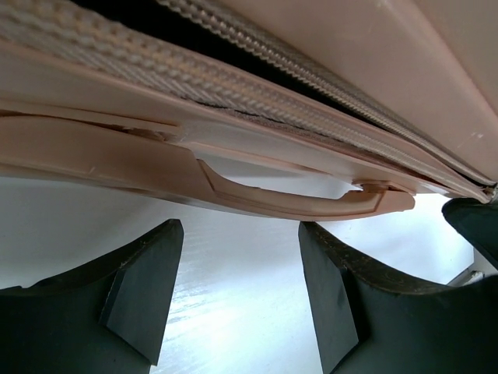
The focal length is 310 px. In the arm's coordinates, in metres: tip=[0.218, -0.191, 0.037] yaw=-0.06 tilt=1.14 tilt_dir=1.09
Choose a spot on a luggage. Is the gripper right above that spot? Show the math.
Luggage: at (121, 91)
Going straight down, the gripper lands at: (200, 223)
Gap right in the picture: about -0.077 m
Gap up in the picture: about 0.027 m
Picture right, in the arm's axes = (cos(yaw), sin(yaw)) = (cos(-0.06), sin(-0.06)) = (0.998, -0.060)
Picture up, in the arm's axes = (-sin(yaw), cos(yaw)) = (0.060, 0.998)
Move = gap right * picture right + gap up * picture up = -0.077 * (0.998, -0.060) + 0.027 * (0.060, 0.998) = (-0.075, 0.032) m
Target = tip + move = (0.218, -0.191) + (-0.075, 0.032) = (0.143, -0.159) m
Distance to move = sqrt((-0.075)^2 + 0.032^2) = 0.082 m
Lined up (within 0.02 m)? 0.082 >= 0.02, so no
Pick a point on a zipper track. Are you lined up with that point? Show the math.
Zipper track: at (59, 29)
Going straight down, the gripper lands at: (200, 223)
Gap right in the picture: about -0.088 m
Gap up in the picture: about 0.031 m
Picture right, in the arm's axes = (cos(yaw), sin(yaw)) = (cos(-0.06), sin(-0.06)) = (0.998, -0.060)
Picture up, in the arm's axes = (-sin(yaw), cos(yaw)) = (0.060, 0.998)
Move = gap right * picture right + gap up * picture up = -0.088 * (0.998, -0.060) + 0.031 * (0.060, 0.998) = (-0.086, 0.036) m
Target = tip + move = (0.218, -0.191) + (-0.086, 0.036) = (0.132, -0.155) m
Distance to move = sqrt((-0.086)^2 + 0.036^2) = 0.093 m
Lined up (within 0.02 m)? 0.093 >= 0.02, so no
